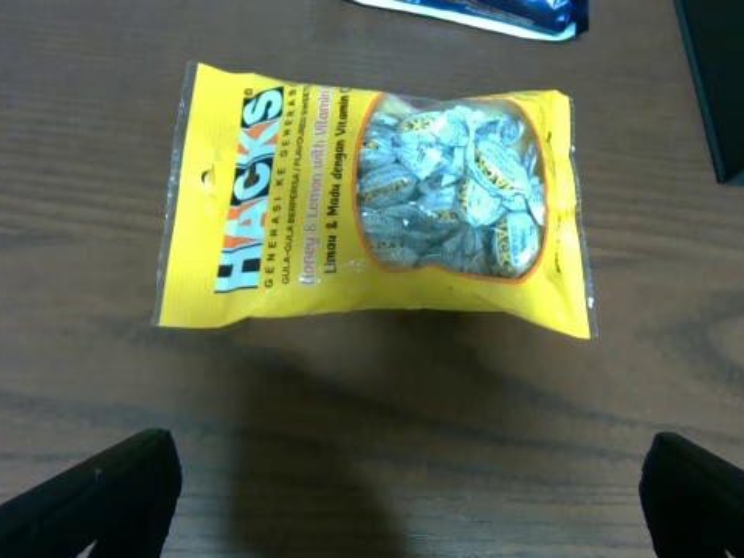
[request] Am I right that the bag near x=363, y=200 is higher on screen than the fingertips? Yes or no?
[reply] Yes.
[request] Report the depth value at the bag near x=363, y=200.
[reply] 0.186m.
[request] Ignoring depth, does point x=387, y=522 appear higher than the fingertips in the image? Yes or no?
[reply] No.
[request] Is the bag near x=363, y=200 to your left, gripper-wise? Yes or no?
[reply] Yes.
